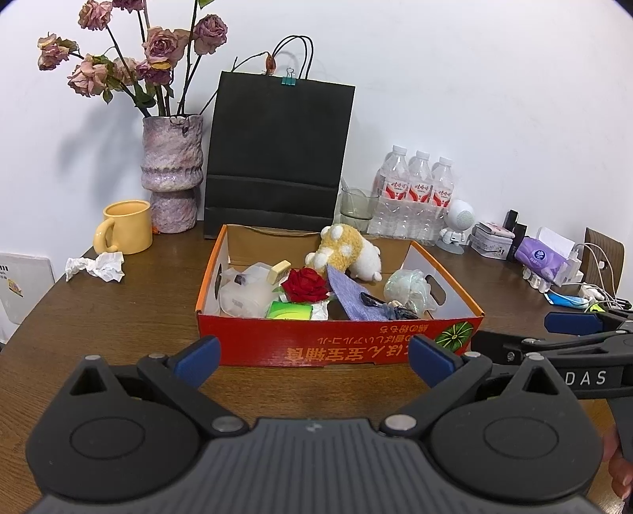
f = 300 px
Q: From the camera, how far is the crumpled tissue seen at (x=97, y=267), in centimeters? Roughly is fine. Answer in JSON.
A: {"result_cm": 39}
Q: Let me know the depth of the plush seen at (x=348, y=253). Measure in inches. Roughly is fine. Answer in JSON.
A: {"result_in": 17}
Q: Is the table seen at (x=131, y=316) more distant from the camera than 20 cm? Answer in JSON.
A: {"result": true}
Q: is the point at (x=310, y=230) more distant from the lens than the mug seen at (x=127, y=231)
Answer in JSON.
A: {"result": true}
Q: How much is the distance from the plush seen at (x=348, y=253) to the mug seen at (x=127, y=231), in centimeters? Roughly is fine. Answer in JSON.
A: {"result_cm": 38}
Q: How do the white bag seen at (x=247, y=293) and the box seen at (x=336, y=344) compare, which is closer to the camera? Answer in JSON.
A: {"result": "box"}
